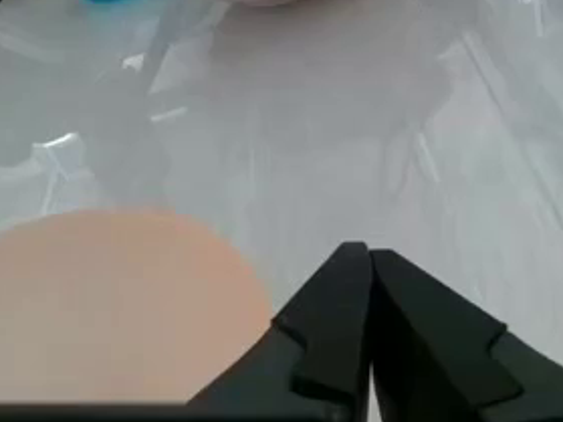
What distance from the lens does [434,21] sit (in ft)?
1.255

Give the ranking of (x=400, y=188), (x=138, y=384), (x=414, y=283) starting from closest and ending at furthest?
(x=414, y=283), (x=138, y=384), (x=400, y=188)

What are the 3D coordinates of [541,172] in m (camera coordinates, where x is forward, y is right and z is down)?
(0.274, 0.112, -0.016)

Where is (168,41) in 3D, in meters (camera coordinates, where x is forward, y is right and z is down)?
(0.486, -0.084, -0.128)

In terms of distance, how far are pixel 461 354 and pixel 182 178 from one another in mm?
299

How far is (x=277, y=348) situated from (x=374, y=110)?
28.4 centimetres

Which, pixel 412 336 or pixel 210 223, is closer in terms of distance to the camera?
pixel 412 336

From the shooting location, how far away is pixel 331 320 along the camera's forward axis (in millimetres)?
77

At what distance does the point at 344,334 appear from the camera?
73mm

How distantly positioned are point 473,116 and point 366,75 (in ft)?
0.251

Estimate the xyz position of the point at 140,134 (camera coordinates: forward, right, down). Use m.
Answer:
(0.403, -0.086, -0.048)

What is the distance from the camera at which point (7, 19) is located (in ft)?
2.123

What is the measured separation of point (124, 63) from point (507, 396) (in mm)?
462

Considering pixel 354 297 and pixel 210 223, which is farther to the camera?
pixel 210 223

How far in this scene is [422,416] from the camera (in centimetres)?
7.3

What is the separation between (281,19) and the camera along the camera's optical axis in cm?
45.1

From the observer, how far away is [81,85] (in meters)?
0.479

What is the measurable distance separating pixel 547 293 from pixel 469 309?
0.173m

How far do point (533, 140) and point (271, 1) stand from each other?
0.735 feet

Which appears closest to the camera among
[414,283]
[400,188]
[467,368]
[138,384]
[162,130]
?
[467,368]

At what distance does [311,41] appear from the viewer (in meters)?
0.416

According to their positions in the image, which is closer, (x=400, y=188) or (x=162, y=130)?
(x=400, y=188)

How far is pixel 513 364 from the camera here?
6.6 centimetres
